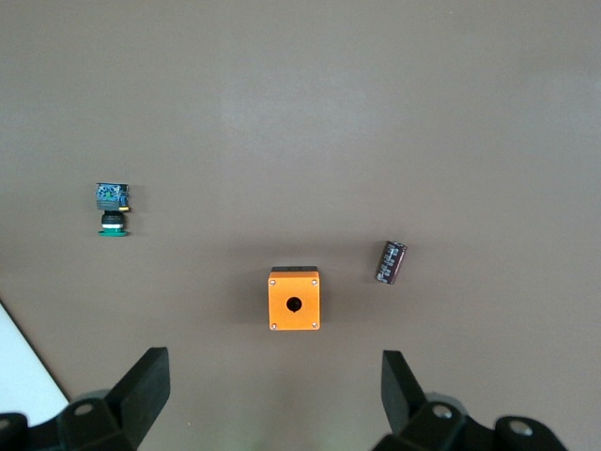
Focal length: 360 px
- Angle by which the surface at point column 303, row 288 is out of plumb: 88°
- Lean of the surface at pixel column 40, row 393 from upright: 6°
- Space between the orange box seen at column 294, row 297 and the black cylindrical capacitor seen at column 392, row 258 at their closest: 0.089 m
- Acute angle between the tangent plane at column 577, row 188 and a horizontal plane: 0°
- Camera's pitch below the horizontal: 80°
